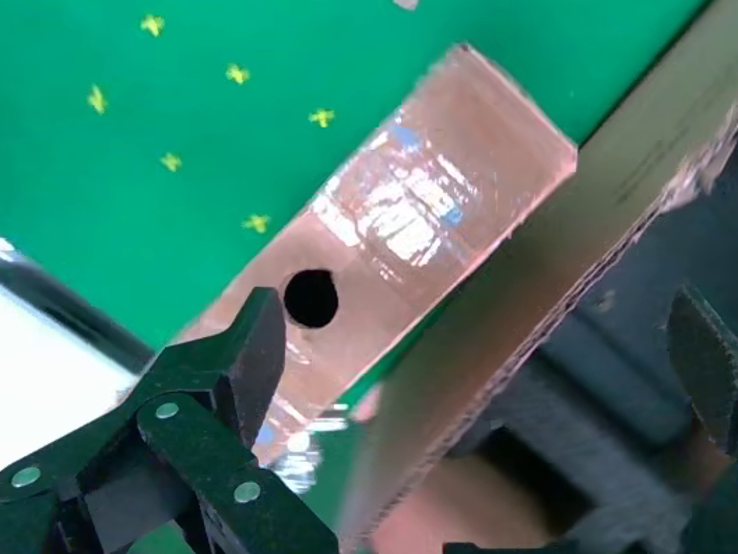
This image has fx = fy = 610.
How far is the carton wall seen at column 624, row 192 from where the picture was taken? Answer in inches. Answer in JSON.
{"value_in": 10.0}
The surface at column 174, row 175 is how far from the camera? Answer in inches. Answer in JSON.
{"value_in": 17.2}
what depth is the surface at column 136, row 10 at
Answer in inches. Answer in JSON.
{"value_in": 16.2}
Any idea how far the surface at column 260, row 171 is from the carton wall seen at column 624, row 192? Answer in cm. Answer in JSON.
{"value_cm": 25.6}
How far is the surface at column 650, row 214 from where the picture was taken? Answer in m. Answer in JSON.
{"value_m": 0.218}
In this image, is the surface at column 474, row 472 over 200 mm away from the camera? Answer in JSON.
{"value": true}
